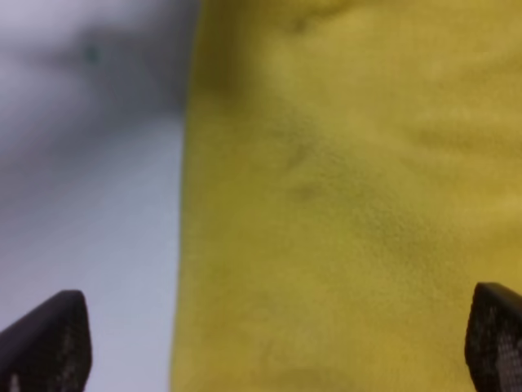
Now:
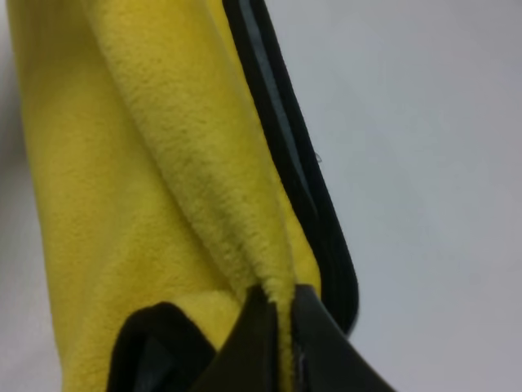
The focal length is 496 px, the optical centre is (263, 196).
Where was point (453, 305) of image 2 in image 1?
out of view
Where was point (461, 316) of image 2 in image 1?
out of view
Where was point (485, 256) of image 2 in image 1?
out of view
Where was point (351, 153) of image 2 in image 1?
out of view
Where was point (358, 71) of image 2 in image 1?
out of view
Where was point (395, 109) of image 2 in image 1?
out of view
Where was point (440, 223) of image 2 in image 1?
out of view
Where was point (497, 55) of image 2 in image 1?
out of view
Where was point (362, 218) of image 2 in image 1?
out of view
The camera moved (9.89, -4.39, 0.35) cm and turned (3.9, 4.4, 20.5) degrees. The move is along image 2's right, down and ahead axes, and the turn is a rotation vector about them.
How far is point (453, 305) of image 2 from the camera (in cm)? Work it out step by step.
Same point in image 1: out of view, so can't triangulate
Depth by eye ≈ 24.1 cm
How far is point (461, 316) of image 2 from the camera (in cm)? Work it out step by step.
Same point in image 1: out of view, so can't triangulate
Depth by eye ≈ 23.9 cm
